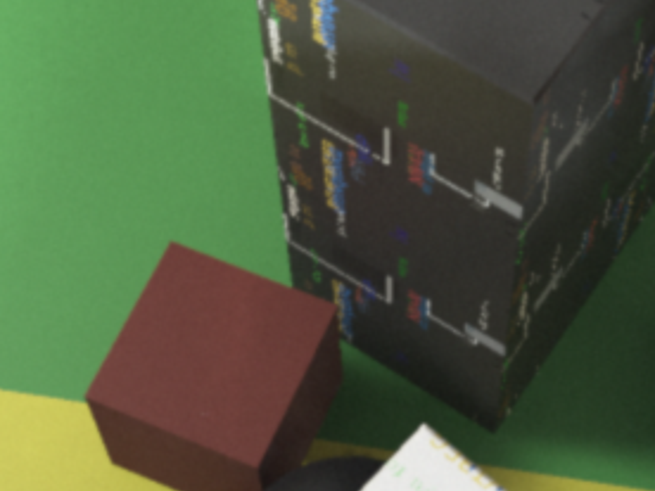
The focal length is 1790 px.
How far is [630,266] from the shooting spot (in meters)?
0.474

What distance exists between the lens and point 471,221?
0.365 meters

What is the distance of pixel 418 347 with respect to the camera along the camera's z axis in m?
0.438

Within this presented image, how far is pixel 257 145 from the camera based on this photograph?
0.496 metres

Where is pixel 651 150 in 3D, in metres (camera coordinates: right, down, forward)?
(0.080, -0.023, 0.436)

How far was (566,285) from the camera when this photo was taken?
0.431m

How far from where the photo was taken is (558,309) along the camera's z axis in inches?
17.32

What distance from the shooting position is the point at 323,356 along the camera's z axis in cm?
43.0

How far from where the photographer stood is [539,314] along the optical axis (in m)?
0.421

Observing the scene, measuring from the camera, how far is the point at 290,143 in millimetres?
389
